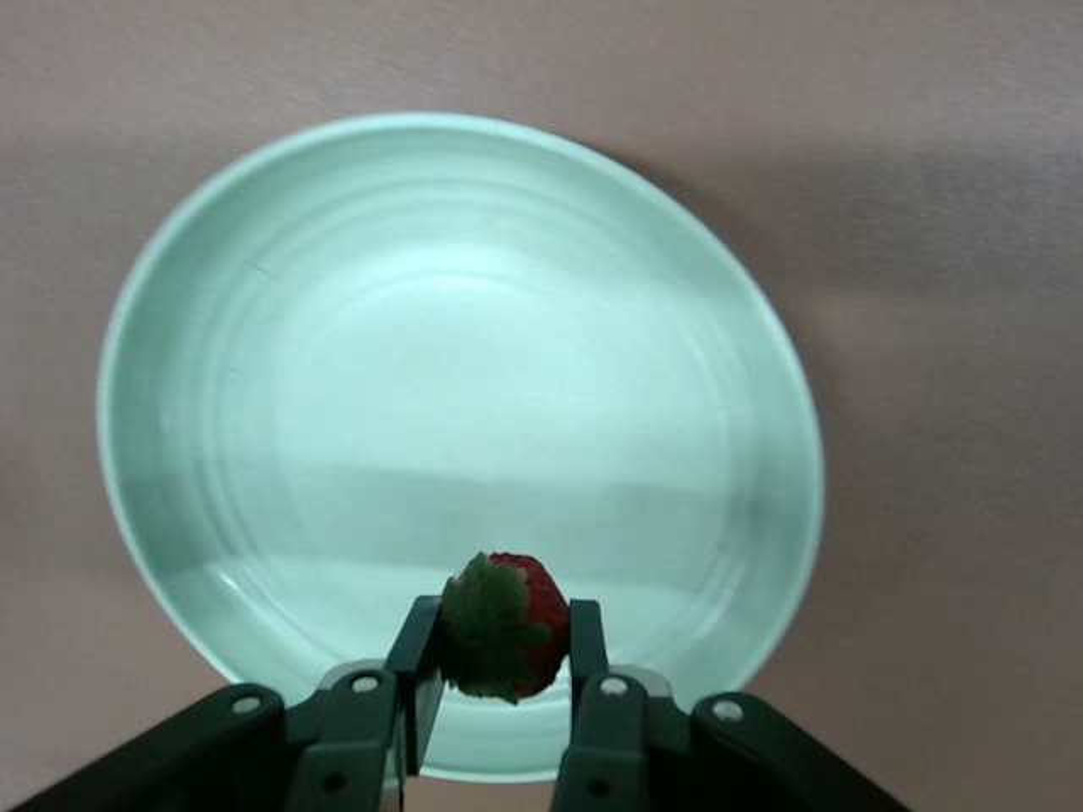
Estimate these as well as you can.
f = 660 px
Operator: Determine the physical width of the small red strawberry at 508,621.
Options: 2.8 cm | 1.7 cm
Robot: 2.8 cm
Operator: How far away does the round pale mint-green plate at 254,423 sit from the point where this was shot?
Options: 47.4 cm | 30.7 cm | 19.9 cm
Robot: 19.9 cm
